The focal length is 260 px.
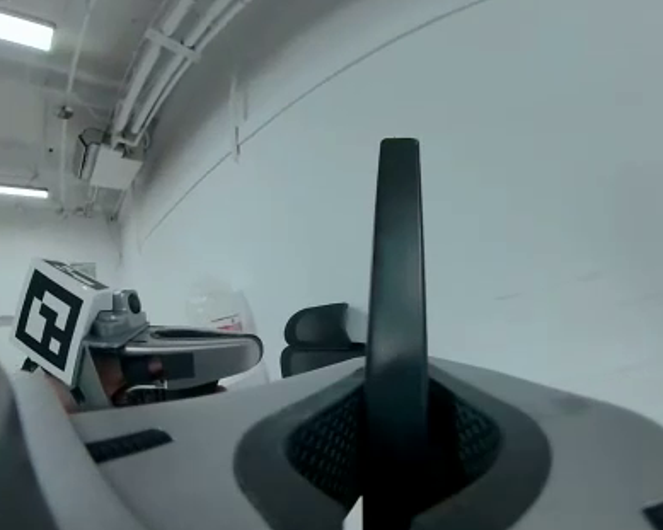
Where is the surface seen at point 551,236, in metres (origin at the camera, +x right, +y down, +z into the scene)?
(0.602, -0.068, 0.541)

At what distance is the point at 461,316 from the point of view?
73.0 centimetres

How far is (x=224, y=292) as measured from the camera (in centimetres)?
140.2

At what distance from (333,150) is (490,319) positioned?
87.2cm

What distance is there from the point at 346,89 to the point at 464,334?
1.075m

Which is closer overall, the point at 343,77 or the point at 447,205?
the point at 447,205

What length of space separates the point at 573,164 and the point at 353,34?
1113 mm

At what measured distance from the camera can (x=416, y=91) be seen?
2.516 feet

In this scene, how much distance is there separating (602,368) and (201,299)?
1651 mm

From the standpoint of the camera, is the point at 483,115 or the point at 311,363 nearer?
the point at 483,115

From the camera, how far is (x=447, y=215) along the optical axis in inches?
29.01

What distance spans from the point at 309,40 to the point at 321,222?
103.3 centimetres

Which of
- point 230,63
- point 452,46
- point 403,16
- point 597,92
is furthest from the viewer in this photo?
point 230,63

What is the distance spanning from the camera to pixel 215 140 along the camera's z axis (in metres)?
1.672

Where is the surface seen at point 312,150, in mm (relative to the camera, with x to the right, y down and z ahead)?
(-98, -499, 1086)

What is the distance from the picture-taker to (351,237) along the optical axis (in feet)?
3.187

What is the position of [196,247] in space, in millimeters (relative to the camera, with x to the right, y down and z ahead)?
(-966, -105, 1827)

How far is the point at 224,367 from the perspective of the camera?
0.201 meters

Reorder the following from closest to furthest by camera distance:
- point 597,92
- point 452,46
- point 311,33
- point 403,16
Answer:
point 597,92 < point 452,46 < point 403,16 < point 311,33

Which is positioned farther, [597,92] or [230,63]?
[230,63]

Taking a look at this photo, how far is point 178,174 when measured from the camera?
2113mm

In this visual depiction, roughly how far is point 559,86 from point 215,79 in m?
2.333

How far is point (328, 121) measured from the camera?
102.7 centimetres
